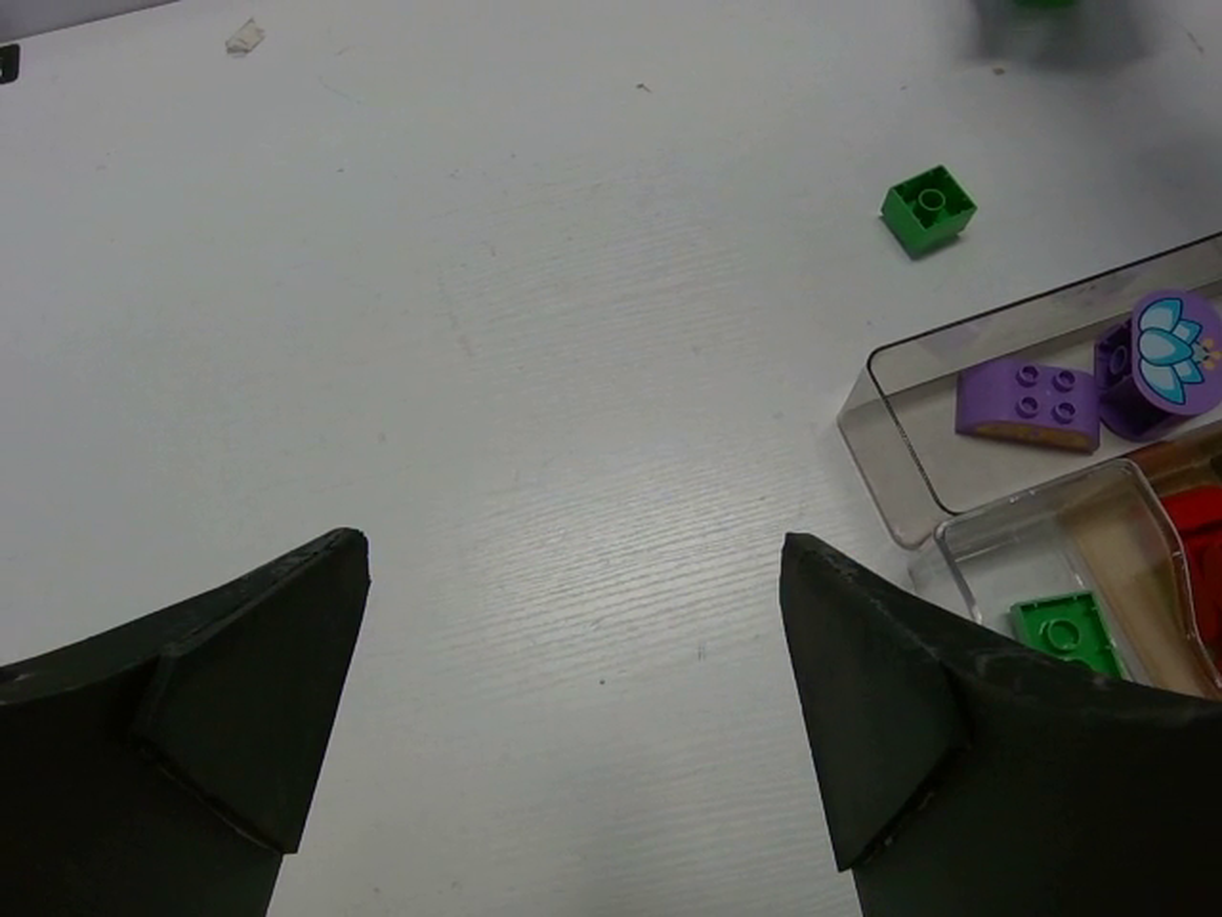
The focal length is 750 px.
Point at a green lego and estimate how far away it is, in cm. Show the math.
Location: (927, 211)
Edge pixels: (895, 234), (957, 185)
Apparent size = √((957 − 895)² + (234 − 185)²) = 79 px
Real size ≈ 4.0 cm
Depth = focal length × real size ÷ apparent size = 750 × 4.0 ÷ 79 = 38.0 cm
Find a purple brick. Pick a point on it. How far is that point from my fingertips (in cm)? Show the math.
Where the fingertips would meet: at (569, 550), depth ≈ 14.9 cm
Purple brick: at (1012, 400), depth ≈ 34.2 cm
Forward = object depth − fingertip depth = 34.2 − 14.9 = 19.3 cm
Right of the fingertips ≈ 19.7 cm
Down from the fingertips ≈ -4.7 cm
Total distance = √(forward² + right² + down²) = √(19.3² + 19.7² + (-4.7)²) = 28.0 cm
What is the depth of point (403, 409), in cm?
38.8
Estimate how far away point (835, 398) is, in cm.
37.2
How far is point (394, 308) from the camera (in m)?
0.409
